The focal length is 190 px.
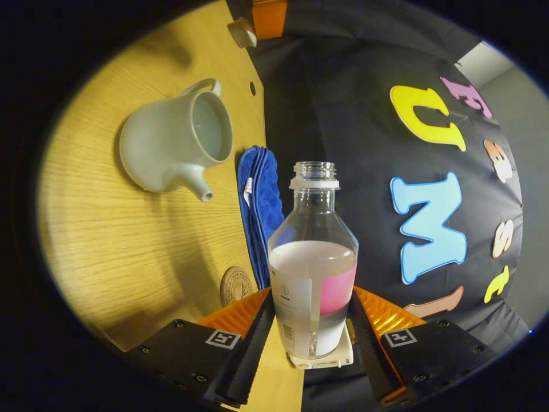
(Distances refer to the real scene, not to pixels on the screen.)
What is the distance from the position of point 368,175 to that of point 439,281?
49.3 cm

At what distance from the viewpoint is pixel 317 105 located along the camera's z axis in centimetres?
52.2

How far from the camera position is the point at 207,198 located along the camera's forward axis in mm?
102

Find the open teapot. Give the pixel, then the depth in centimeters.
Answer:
(174, 140), 8.5 centimeters

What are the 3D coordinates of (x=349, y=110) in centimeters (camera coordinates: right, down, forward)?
(22.9, -36.1, 48.9)

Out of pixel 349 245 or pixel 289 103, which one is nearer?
pixel 349 245

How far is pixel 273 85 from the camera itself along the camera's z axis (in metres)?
0.58

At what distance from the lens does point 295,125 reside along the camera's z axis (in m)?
0.54

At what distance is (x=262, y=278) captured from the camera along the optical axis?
28.7 cm

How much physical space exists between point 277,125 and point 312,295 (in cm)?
59.6

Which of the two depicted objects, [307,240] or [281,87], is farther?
[281,87]

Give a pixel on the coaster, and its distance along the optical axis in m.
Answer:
(235,284), 0.210 m

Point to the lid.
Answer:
(241,31)

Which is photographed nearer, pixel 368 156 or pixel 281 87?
pixel 368 156

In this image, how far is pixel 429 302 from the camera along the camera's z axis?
38.2cm

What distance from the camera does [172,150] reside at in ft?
0.29

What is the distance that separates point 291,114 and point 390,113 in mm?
339

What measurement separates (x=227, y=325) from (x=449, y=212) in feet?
2.19

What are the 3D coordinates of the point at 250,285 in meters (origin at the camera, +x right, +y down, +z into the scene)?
(-0.039, 0.132, 0.247)

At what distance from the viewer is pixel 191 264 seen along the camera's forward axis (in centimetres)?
15.4
